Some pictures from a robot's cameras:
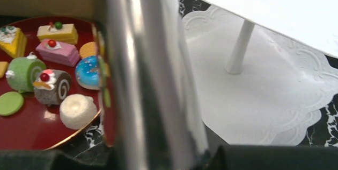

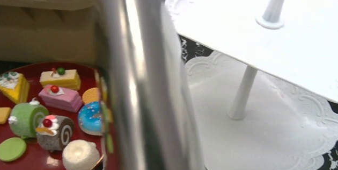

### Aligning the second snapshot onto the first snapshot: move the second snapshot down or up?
Up

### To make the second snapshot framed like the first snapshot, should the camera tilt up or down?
Down

